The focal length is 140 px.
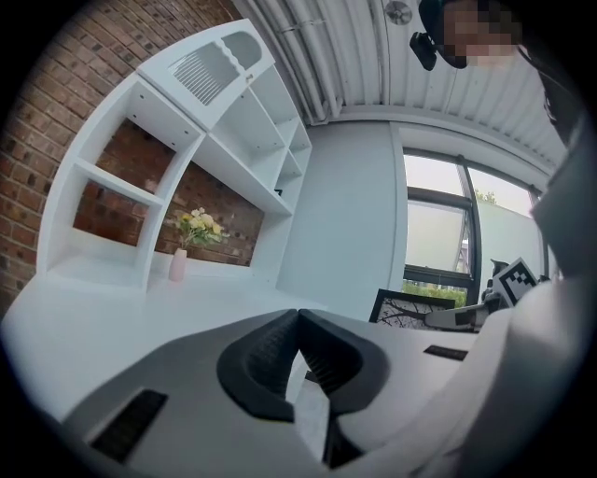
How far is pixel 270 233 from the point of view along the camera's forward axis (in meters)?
0.958

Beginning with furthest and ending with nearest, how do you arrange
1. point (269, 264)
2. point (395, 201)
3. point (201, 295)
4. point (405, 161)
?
1. point (405, 161)
2. point (395, 201)
3. point (269, 264)
4. point (201, 295)

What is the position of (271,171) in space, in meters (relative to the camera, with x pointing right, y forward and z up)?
(-0.132, 0.703, 0.350)

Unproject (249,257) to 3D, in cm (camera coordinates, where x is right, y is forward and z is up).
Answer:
(-37.1, 106.6, -16.2)

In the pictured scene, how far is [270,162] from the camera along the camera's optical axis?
0.729m

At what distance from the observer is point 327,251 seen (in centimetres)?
106.6

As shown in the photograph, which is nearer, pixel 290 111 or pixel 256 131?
pixel 256 131

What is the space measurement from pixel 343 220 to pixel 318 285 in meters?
0.543

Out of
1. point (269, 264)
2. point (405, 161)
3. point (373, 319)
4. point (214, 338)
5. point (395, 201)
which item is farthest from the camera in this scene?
point (405, 161)

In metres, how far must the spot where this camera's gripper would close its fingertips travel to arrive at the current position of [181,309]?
0.360

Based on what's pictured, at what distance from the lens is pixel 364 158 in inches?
46.17

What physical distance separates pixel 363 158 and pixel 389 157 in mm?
256

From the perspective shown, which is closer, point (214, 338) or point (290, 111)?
point (214, 338)

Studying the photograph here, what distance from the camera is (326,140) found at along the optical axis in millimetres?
1383

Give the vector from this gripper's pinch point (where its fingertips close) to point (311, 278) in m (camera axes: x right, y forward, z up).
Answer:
(0.104, 0.944, -0.272)

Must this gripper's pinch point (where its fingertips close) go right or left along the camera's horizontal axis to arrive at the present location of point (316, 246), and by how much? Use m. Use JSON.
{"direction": "right", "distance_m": 0.152}

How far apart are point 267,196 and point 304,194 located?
0.612 metres

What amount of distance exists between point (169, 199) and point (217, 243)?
536mm

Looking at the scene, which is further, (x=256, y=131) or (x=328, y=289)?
(x=328, y=289)

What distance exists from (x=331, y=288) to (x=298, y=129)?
3.934 ft

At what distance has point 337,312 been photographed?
0.928 m

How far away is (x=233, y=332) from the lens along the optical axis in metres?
0.064

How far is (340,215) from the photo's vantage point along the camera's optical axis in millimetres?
1108

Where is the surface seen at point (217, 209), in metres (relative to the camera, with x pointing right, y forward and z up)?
(-0.459, 0.747, 0.158)

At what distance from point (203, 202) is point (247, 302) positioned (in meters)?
0.563

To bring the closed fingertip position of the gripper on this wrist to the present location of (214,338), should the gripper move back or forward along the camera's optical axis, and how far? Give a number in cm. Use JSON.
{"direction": "back", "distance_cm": 5.4}

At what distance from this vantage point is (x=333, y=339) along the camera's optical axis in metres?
0.066
